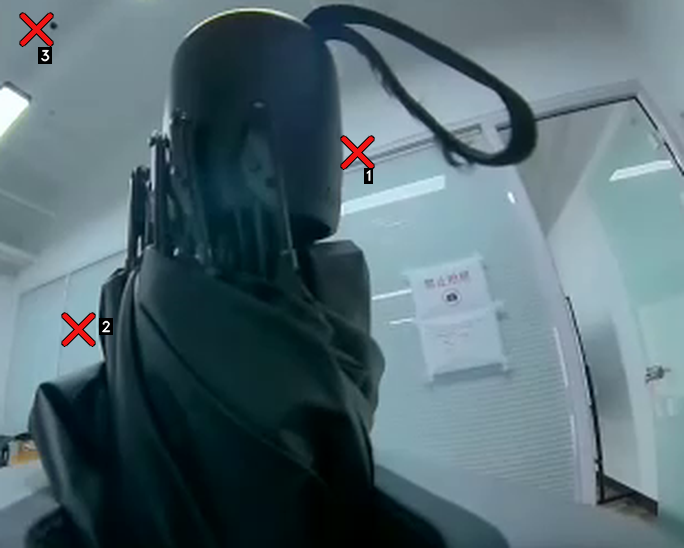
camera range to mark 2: 6.0 feet
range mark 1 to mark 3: 7.3 feet
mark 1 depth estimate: 5.2 feet
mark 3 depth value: 4.2 feet
